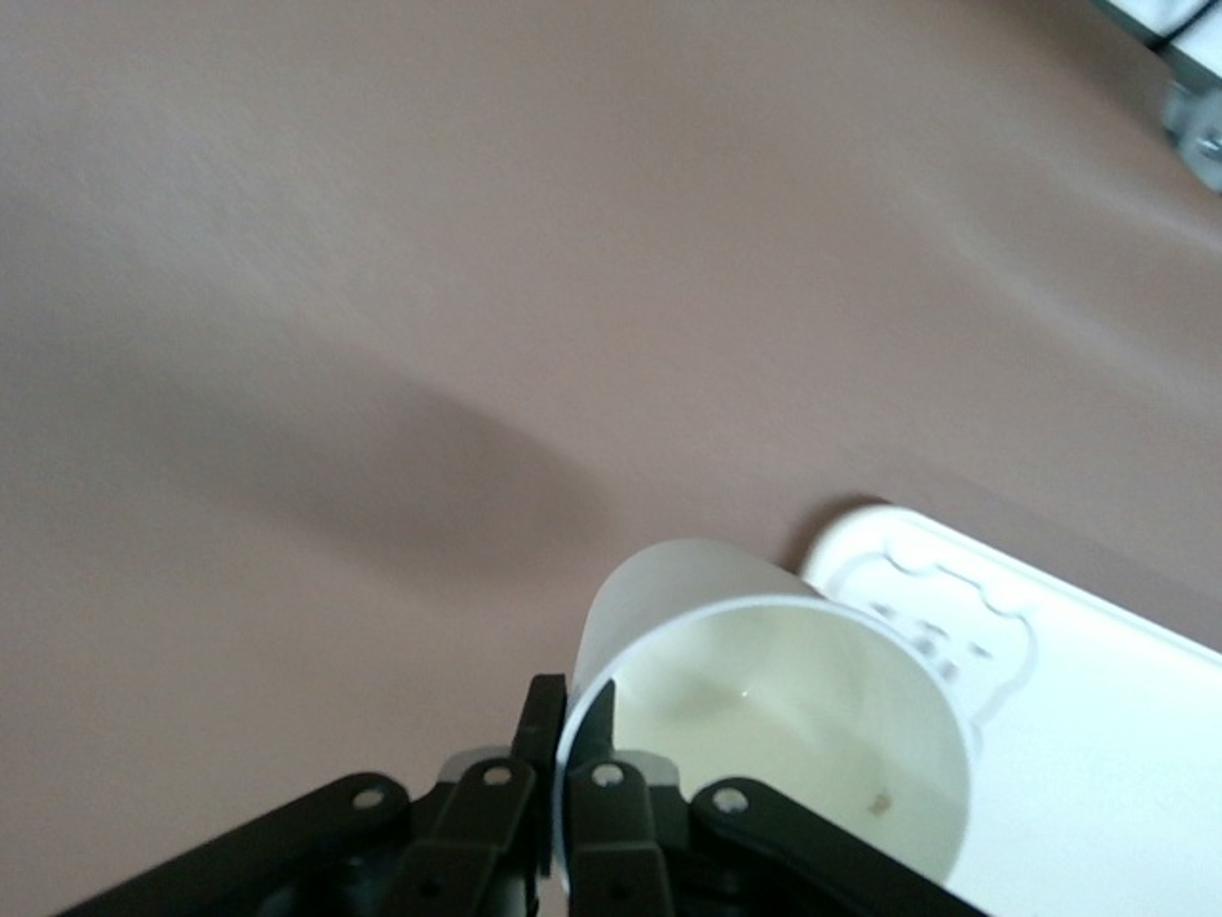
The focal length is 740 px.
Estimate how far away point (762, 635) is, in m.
0.215
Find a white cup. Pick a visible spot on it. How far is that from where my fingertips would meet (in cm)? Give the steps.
Where the fingertips would meet: pixel (570, 746), depth ≈ 16.4 cm
White cup: pixel (749, 677), depth ≈ 21.6 cm
Forward = object depth − fingertip depth = 21.6 − 16.4 = 5.2 cm
Right of the fingertips ≈ 4.9 cm
Down from the fingertips ≈ -0.1 cm
Straight-line distance = √(forward² + right² + down²) = √(5.2² + 4.9² + (-0.1)²) = 7.1 cm
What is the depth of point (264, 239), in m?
0.280
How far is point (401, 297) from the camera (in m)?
0.287
